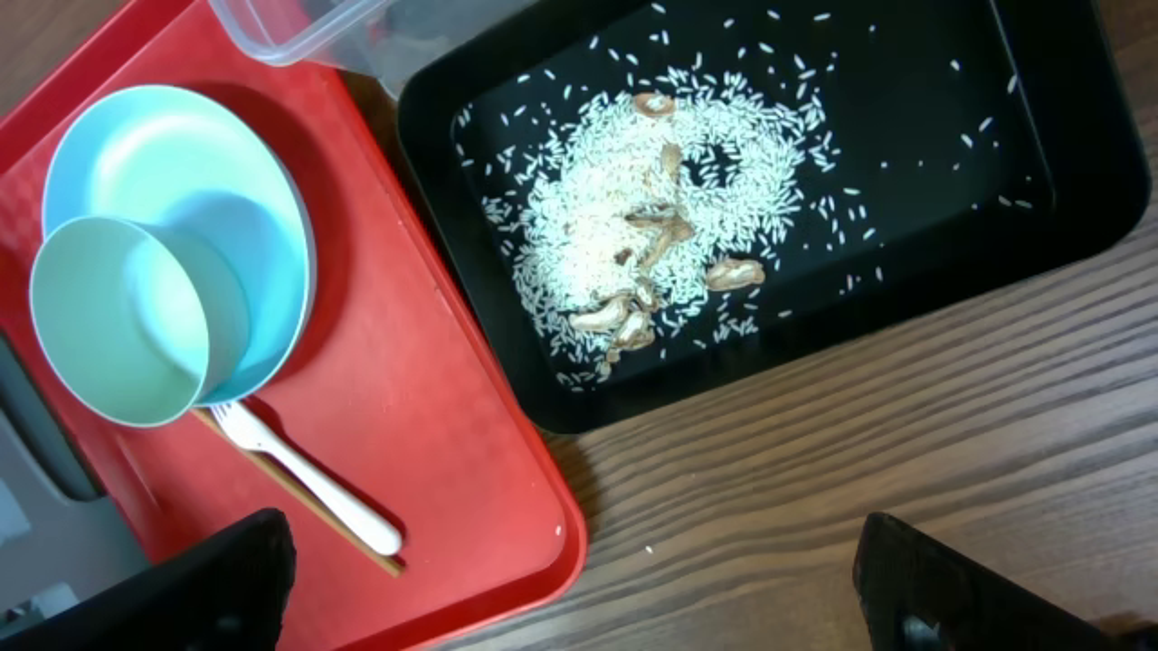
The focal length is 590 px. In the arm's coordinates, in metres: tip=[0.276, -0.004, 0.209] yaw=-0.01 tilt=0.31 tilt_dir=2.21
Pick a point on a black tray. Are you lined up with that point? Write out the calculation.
Black tray: pixel (963, 246)
Where the gripper would land: (656, 318)
Error right in the picture ~ 0.141 m
Error up in the picture ~ 0.039 m
Picture right, in the arm's axes = (cos(yaw), sin(yaw)) = (cos(-0.01), sin(-0.01)) = (1.000, -0.010)
Picture up, in the arm's axes = (-sin(yaw), cos(yaw)) = (0.010, 1.000)
Move = error right * picture right + error up * picture up = 0.141 * (1.000, -0.010) + 0.039 * (0.010, 1.000) = (0.141, 0.038) m
New position = tip + move = (0.276, -0.004) + (0.141, 0.038) = (0.417, 0.034) m
Length of the move = sqrt(0.141**2 + 0.038**2) = 0.146 m
Lined up (within 0.02 m)? 0.146 >= 0.02, so no
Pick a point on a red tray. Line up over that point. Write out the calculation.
Red tray: pixel (388, 398)
Where the gripper would land: (656, 318)
Error right in the picture ~ -0.156 m
Error up in the picture ~ -0.056 m
Picture right, in the arm's axes = (cos(yaw), sin(yaw)) = (cos(-0.01), sin(-0.01)) = (1.000, -0.010)
Picture up, in the arm's axes = (-sin(yaw), cos(yaw)) = (0.010, 1.000)
Move = error right * picture right + error up * picture up = -0.156 * (1.000, -0.010) + (-0.056) * (0.010, 1.000) = (-0.157, -0.054) m
New position = tip + move = (0.276, -0.004) + (-0.157, -0.054) = (0.119, -0.058) m
Length of the move = sqrt((-0.157)**2 + (-0.054)**2) = 0.166 m
Already lined up (within 0.02 m)? 0.166 >= 0.02, so no
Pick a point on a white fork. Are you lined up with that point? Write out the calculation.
White fork: pixel (243, 425)
Where the gripper would land: (656, 318)
Error right in the picture ~ -0.253 m
Error up in the picture ~ -0.078 m
Picture right, in the arm's axes = (cos(yaw), sin(yaw)) = (cos(-0.01), sin(-0.01)) = (1.000, -0.010)
Picture up, in the arm's axes = (-sin(yaw), cos(yaw)) = (0.010, 1.000)
Move = error right * picture right + error up * picture up = -0.253 * (1.000, -0.010) + (-0.078) * (0.010, 1.000) = (-0.254, -0.075) m
New position = tip + move = (0.276, -0.004) + (-0.254, -0.075) = (0.022, -0.079) m
Length of the move = sqrt((-0.254)**2 + (-0.075)**2) = 0.265 m
Lined up (within 0.02 m)? 0.265 >= 0.02, so no
